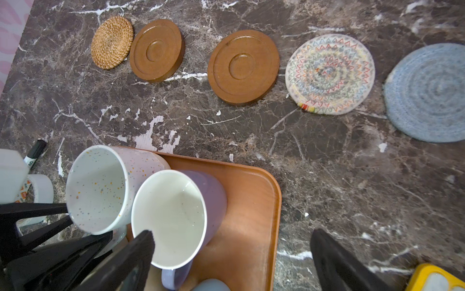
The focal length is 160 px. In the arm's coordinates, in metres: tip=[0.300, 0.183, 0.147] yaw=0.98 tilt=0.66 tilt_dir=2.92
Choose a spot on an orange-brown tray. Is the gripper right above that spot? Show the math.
Orange-brown tray: pixel (246, 201)
Going straight down, the gripper lands at: (255, 199)
Offset right in the picture ≈ -0.013 m
Offset up in the picture ≈ -0.003 m
Picture right, in the arm's axes = (cos(yaw), sin(yaw)) = (cos(0.98), sin(0.98)) = (0.557, 0.830)
Picture up, in the arm's axes = (-sin(yaw), cos(yaw)) = (-0.830, 0.557)
Move = offset right · picture right + offset up · picture up = -0.013 · (0.557, 0.830) + (-0.003) · (-0.830, 0.557) = (-0.005, -0.012) m
New position = tip + move = (0.300, 0.183) + (-0.005, -0.012) = (0.295, 0.171) m
Distance to move = √((-0.005)² + (-0.012)²) = 0.013 m
Lined up (within 0.02 m)? 0.013 < 0.02, so yes
